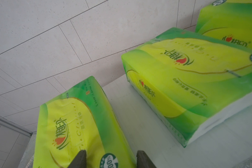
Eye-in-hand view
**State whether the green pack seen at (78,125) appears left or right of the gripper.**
left

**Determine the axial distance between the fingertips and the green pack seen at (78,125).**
0.029m

